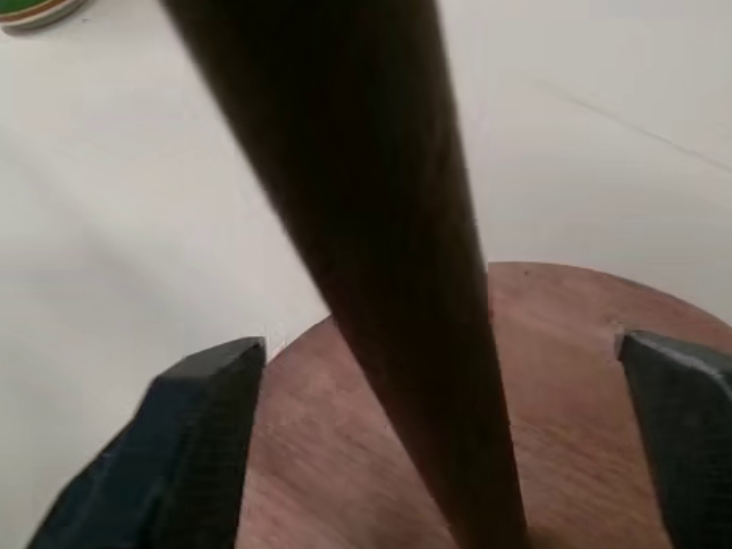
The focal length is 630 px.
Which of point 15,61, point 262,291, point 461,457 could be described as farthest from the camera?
point 15,61

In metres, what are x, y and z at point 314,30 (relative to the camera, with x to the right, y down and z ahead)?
(-0.003, -0.016, 0.042)

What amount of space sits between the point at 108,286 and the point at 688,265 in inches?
7.35

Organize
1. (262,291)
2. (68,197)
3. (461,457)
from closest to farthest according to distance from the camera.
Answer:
1. (461,457)
2. (262,291)
3. (68,197)

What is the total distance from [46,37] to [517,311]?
0.333m

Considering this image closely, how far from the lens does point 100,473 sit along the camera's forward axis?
0.063 m

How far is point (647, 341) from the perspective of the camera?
0.091 metres

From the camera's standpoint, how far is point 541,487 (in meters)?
0.126

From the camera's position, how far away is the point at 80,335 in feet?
0.682

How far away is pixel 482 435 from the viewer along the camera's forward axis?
0.075 m

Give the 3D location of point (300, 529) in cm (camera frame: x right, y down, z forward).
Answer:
(-1.4, 5.5, 13.4)

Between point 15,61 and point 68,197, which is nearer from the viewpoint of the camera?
point 68,197

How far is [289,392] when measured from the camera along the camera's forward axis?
15.2 cm

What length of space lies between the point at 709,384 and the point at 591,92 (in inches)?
7.04

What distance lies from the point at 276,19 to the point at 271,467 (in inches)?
4.67

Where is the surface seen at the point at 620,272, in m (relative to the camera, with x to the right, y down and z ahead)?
(0.072, -0.001, 0.176)

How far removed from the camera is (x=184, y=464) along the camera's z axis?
64 mm

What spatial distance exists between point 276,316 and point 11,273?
0.115 m

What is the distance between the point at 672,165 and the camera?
0.198 m

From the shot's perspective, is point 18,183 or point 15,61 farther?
point 15,61

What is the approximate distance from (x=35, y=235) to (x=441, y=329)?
0.760 feet

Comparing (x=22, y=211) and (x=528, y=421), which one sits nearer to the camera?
(x=528, y=421)

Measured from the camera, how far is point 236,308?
0.200m
